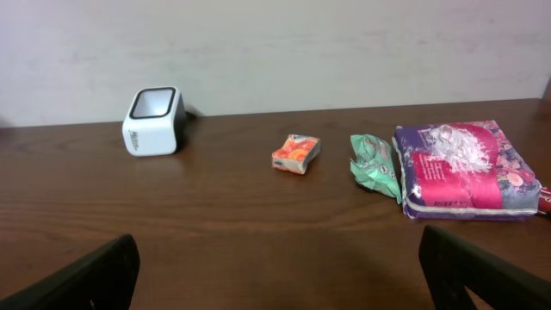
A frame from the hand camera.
Distance from the claw tips to the green packet at [372, 168] is estimated at 28.9 cm.
Distance from the fingertips to the small orange packet at [291, 158]: 30.8 cm.
